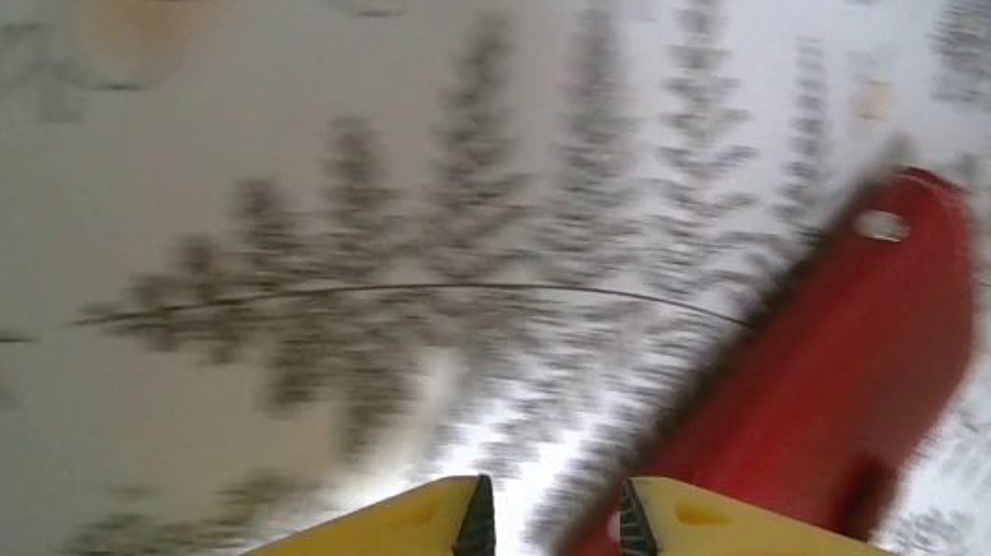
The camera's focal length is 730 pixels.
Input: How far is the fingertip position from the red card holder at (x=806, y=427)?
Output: Something like 0.069 m.
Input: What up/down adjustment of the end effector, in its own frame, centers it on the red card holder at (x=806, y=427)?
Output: You'd move 0.023 m down.
